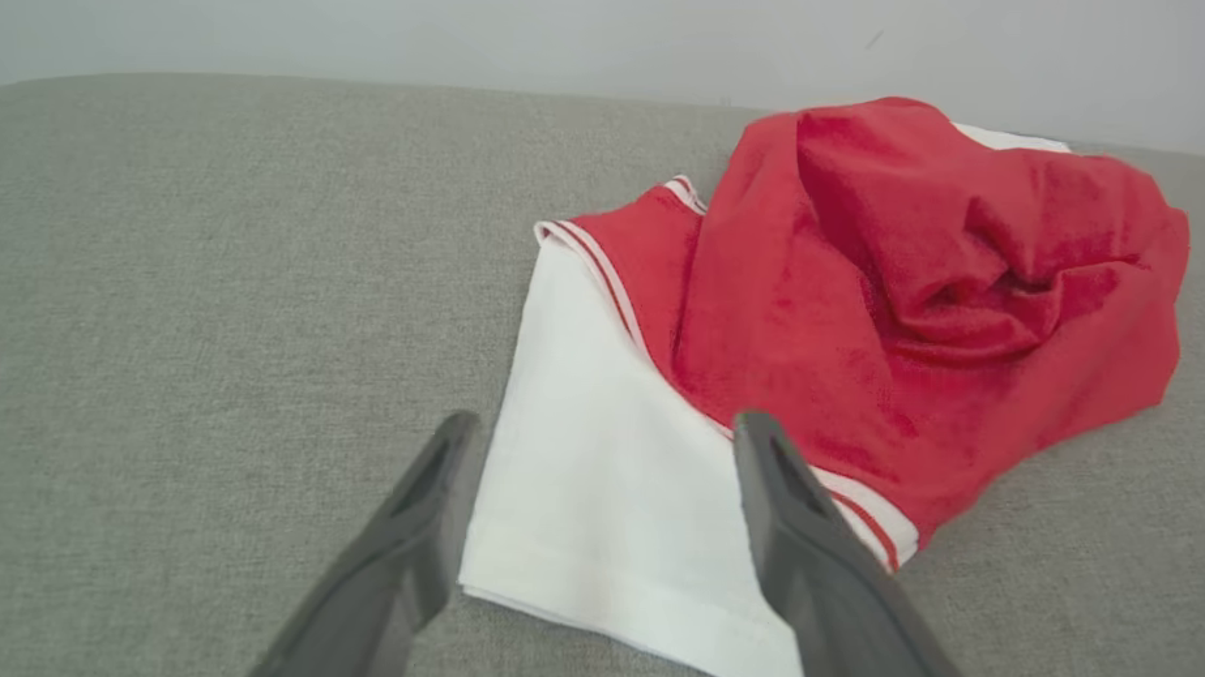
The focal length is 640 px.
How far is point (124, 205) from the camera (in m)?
0.264
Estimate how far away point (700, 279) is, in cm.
23.1
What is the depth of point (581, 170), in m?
0.319
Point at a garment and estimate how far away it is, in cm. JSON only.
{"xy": [911, 292], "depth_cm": 22.8}
